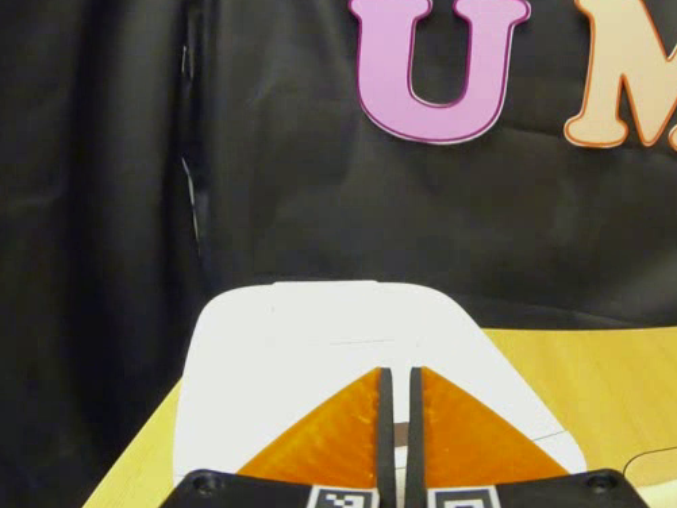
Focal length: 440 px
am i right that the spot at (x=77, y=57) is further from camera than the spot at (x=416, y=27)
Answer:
no
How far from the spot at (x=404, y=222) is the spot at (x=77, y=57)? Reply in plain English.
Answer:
That's roughly 588 millimeters.
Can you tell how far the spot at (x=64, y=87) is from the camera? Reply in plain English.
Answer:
Estimated at 422 millimeters.
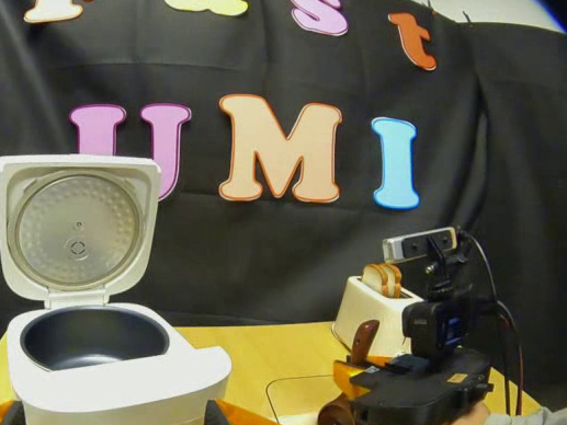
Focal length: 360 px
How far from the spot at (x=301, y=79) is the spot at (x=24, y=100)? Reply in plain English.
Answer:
That's roughly 707 millimeters.
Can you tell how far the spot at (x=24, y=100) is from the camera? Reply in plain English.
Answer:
Estimated at 664 millimeters.
